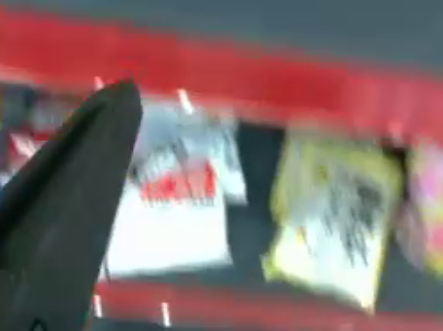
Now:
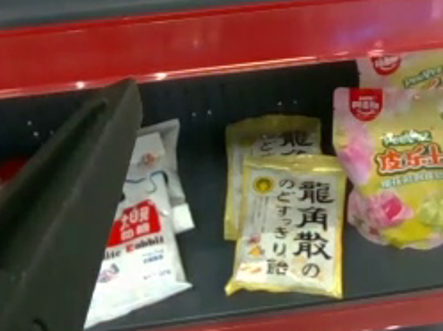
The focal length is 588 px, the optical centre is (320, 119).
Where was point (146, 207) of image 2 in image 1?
[205, 168]
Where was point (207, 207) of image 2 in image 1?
[260, 182]
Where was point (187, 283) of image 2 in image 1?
[228, 253]
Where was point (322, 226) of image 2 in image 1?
[368, 232]
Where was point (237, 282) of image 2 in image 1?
[276, 265]
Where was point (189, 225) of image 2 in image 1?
[241, 197]
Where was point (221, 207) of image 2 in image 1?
[272, 182]
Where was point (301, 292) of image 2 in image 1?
[334, 290]
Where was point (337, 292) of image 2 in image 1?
[368, 300]
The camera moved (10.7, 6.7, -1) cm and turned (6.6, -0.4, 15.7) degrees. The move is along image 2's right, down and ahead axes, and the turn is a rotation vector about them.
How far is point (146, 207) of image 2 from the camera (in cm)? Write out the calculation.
In image 1: (205, 168)
Lens distortion: small
Corrected for the turn = (205, 168) rotated by (-6.6, 0.4, -15.7) degrees = (234, 266)
Shift in x = 234 − 146 = 88 px
Pixels from centre = 234 − 320 = -86 px
Depth = (focal length × move right − pixels from centre × move ahead) / shift = (588 × 10.7 − (-86) × (-1)) / 88 = (6291.6 − 86) / 88 = 6205.6 / 88 = 70.5 cm
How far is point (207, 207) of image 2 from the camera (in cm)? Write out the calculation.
In image 1: (260, 182)
Lens distortion: small
Corrected for the turn = (260, 182) rotated by (-6.6, 0.4, -15.7) degrees = (292, 265)
Shift in x = 292 − 207 = 85 px
Pixels from centre = 292 − 320 = -28 px
Depth = (focal length × move right − pixels from centre × move ahead) / shift = (588 × 10.7 − (-28) × (-1)) / 85 = (6291.6 − 28) / 85 = 6263.6 / 85 = 73.7 cm
